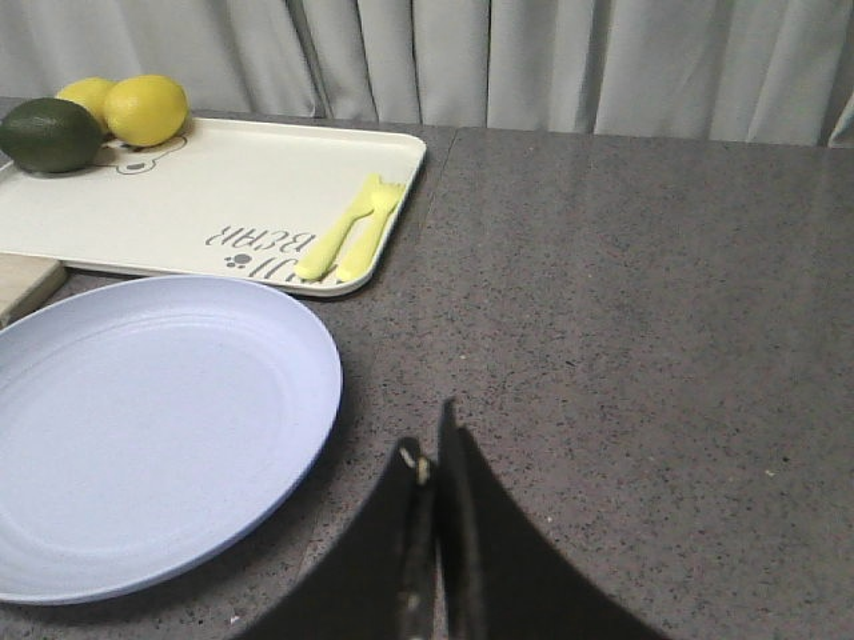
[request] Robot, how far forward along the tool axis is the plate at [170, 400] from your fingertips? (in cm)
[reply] 24.8 cm or so.
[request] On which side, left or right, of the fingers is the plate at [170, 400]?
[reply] Left.
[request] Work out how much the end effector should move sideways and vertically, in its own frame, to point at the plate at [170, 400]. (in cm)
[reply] The gripper should go 15.5 cm left and 12.0 cm down.
